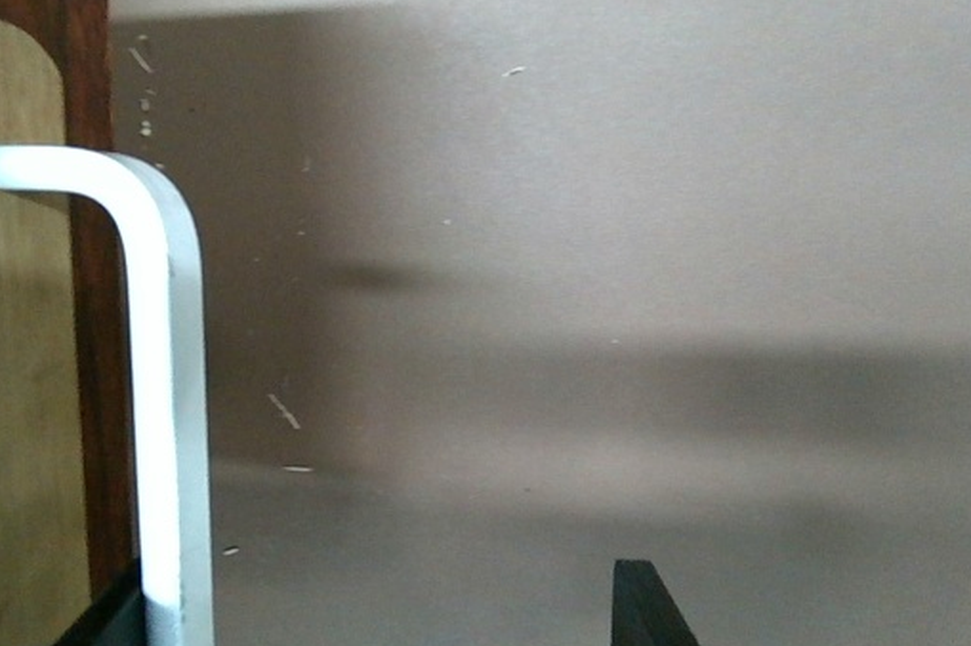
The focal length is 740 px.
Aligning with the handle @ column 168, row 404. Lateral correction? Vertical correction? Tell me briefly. 35mm to the left and 48mm up to line up with the handle @ column 168, row 404.
